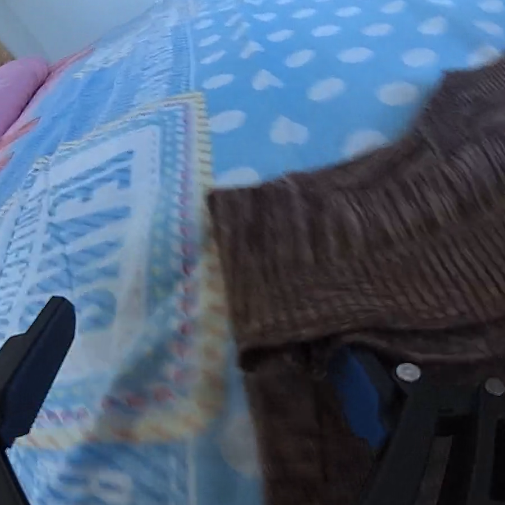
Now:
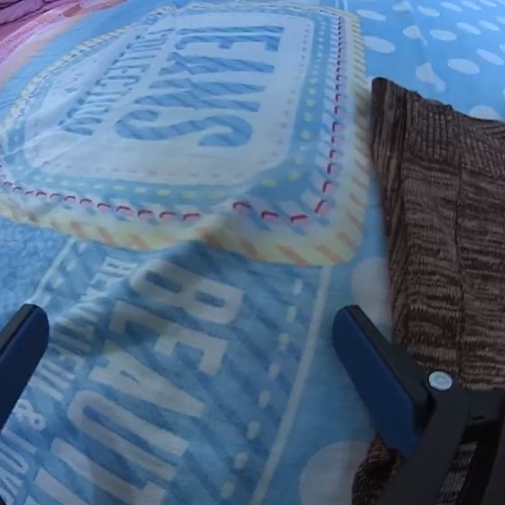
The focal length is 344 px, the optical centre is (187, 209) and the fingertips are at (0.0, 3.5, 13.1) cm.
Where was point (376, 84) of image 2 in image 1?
[209, 200]
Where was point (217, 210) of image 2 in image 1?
[94, 408]
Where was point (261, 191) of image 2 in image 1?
[124, 381]
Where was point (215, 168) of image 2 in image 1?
[92, 358]
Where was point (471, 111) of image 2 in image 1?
[343, 150]
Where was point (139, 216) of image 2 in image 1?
[49, 420]
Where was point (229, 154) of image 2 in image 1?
[101, 338]
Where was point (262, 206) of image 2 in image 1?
[127, 396]
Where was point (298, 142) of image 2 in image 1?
[153, 306]
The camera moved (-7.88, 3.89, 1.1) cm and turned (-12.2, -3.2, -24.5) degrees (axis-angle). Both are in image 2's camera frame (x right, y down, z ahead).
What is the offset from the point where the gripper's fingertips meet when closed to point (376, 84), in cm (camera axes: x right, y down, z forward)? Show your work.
Match in image 1: (209, 200)
Lens distortion: too large to triangulate
Estimated depth ≈ 16.6 cm
Right of the camera ≈ 10.9 cm
Down from the camera ≈ -7.2 cm
From the fingertips = (right, down, depth) - fingertips = (10.9, -7.2, 16.6) - (0.0, 3.5, 13.1) = (10.9, -10.7, 3.5) cm
If I closed now, would that point be between the fingertips? no
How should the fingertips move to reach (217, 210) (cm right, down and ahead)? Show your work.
Match in image 1: (94, 408)
Lens distortion: too large to triangulate
Estimated depth ≈ 15.2 cm
Right of the camera = (x - centre x) × depth / focal length = (217 - 187) × 15.2 / 344 = 1.3 cm
Down from the camera = (y - centre y) × depth / focal length = (210 - 209) × 15.2 / 344 = 0.0 cm
From the fingertips = (right, down, depth) - fingertips = (1.3, 0.0, 15.2) - (0.0, 3.5, 13.1) = (1.3, -3.5, 2.1) cm
If I closed now, would that point be between the fingertips? no
